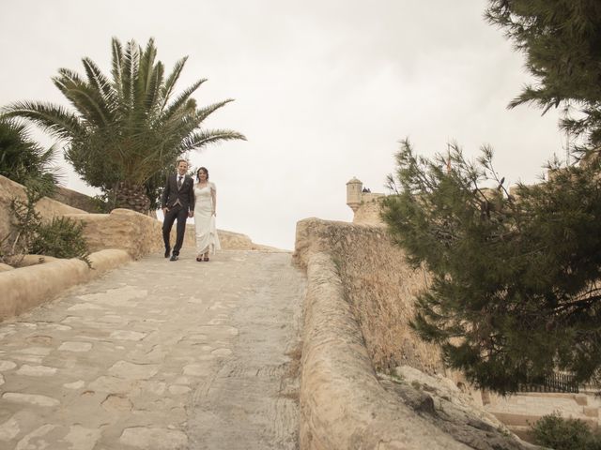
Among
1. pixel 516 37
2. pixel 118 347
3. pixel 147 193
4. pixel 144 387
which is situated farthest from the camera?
pixel 147 193

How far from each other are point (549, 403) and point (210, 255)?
1152cm

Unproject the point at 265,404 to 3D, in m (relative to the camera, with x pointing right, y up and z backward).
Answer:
(-0.20, -1.02, -2.77)

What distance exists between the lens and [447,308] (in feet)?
13.4

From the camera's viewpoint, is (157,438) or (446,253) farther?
(446,253)

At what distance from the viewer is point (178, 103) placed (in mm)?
12758

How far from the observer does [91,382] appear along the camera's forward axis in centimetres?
283

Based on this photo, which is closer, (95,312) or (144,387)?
(144,387)

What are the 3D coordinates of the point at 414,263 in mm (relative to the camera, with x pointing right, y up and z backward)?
(1022, -349, -4375)

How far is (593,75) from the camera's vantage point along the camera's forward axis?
10.7 feet

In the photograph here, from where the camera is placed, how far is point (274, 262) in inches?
280

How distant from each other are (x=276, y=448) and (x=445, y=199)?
215 cm

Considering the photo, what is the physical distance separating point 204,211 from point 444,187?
4.70 m

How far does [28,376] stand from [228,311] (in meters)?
1.96

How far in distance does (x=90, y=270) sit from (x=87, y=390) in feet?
9.18

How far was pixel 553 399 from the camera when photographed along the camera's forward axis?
14562mm

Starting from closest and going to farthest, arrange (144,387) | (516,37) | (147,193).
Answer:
(144,387)
(516,37)
(147,193)

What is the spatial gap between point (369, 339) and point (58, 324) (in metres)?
3.59

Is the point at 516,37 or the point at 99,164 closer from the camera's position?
the point at 516,37

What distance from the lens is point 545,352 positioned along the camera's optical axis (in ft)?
10.5

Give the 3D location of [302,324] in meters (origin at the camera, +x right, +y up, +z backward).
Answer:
(0.02, -0.86, -4.18)

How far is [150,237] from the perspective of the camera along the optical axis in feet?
25.4

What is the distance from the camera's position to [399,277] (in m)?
7.71
